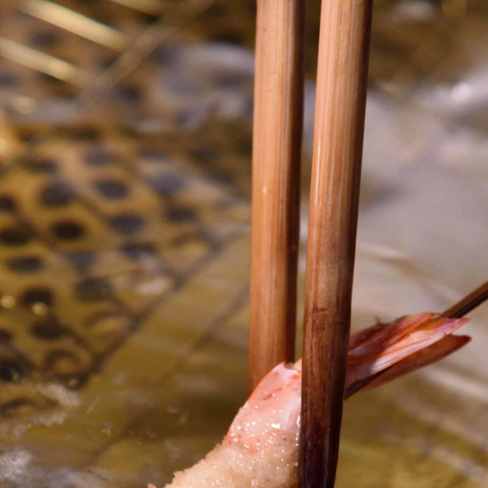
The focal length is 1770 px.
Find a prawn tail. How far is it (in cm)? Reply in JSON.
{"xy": [400, 348], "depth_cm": 30.5}
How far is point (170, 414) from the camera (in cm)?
37.2
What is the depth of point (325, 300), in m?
0.292
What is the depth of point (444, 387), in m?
0.375
